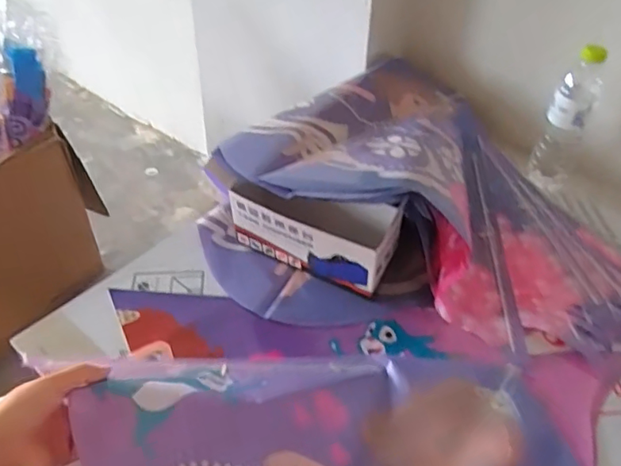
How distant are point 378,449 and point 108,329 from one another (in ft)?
1.223

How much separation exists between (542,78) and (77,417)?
941mm

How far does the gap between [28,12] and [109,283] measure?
0.608 m

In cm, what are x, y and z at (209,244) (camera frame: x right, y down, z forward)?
(-13.9, 1.6, 77.3)

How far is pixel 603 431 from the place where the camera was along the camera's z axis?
583mm

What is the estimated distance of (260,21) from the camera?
1.755 metres

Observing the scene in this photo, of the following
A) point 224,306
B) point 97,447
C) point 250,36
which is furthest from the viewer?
point 250,36

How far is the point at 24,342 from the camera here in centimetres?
65.5

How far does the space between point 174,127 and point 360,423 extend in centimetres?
170.0

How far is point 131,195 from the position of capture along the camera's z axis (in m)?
1.629

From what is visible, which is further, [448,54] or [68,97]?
[68,97]

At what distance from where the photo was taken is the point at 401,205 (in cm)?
63.5

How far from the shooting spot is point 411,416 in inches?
22.48

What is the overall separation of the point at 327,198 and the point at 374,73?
36.3 centimetres

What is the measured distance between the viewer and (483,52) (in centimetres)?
99.5

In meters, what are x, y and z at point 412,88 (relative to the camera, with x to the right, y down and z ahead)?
(0.168, -0.236, 0.903)

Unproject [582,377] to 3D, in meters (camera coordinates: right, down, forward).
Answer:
(0.320, 0.170, 0.633)

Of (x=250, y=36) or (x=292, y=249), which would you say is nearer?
(x=292, y=249)

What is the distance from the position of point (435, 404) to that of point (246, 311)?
0.256 m

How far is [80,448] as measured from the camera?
495mm

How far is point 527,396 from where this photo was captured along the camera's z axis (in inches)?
23.89

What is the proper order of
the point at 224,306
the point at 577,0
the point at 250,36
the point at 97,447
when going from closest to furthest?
the point at 97,447, the point at 224,306, the point at 577,0, the point at 250,36

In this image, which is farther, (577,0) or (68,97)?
(68,97)
